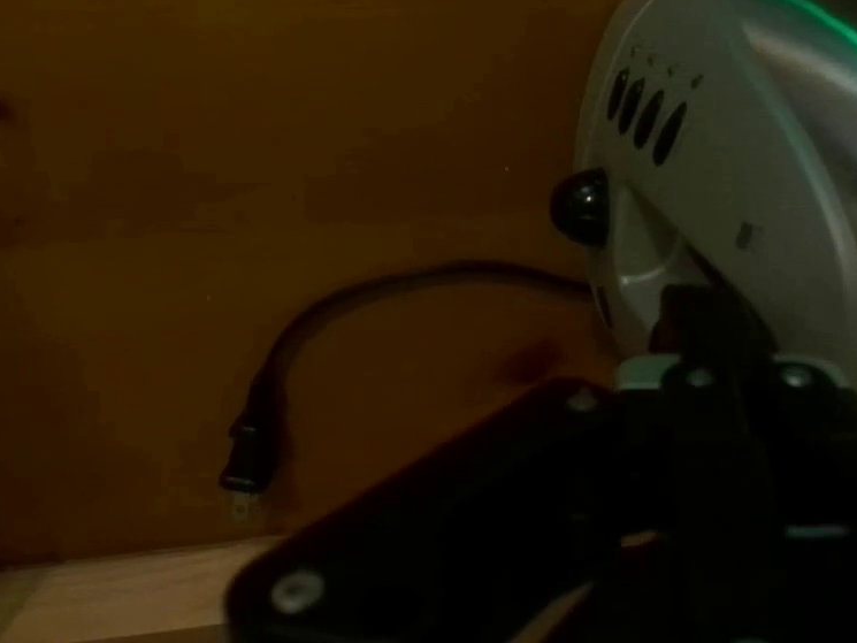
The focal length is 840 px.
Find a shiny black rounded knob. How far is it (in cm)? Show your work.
Location: (580, 196)
Edges: (579, 171), (579, 243)
Size in the image = 243 - 171 = 72 px
Real size: about 2.2 cm
Depth = focal length * real size / size in the image = 840 * 2.2 / 72 = 25.7 cm
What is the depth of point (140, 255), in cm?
31.5
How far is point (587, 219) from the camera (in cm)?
25.2
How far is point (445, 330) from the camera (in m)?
0.346
